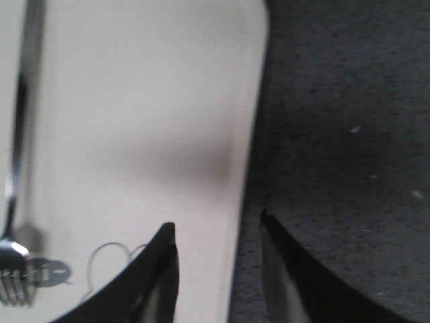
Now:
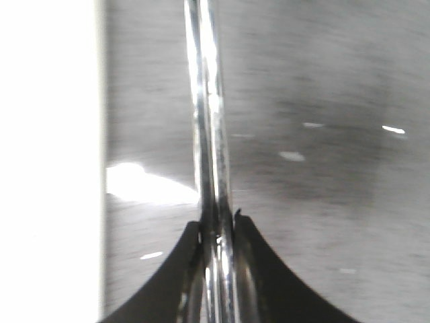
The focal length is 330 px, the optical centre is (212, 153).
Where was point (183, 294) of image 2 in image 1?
on the gripper
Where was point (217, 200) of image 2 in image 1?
moved
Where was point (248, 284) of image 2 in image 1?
on the gripper
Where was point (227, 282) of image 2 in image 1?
moved
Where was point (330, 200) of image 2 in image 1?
out of view
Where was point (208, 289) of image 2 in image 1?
moved
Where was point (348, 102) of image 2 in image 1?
out of view
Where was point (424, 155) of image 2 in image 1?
out of view
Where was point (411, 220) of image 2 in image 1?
out of view
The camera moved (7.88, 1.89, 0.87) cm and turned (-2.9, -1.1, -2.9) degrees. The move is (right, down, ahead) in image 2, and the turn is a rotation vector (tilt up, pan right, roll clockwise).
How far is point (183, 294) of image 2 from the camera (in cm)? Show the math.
In image 1: it moves with the camera, so can't triangulate
Depth ≈ 7.1 cm
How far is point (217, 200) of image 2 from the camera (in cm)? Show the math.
In image 1: it moved, so can't triangulate
Depth ≈ 10.2 cm
